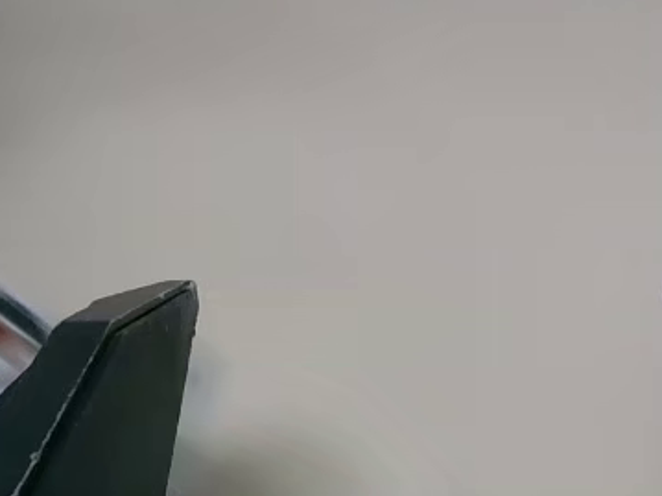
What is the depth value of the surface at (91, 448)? 7.0 centimeters.
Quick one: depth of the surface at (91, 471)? Approximately 7.0 centimeters.
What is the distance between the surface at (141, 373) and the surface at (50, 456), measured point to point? Roughly 2.0 centimeters.
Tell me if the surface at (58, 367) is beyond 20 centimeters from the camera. no
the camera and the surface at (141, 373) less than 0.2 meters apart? yes
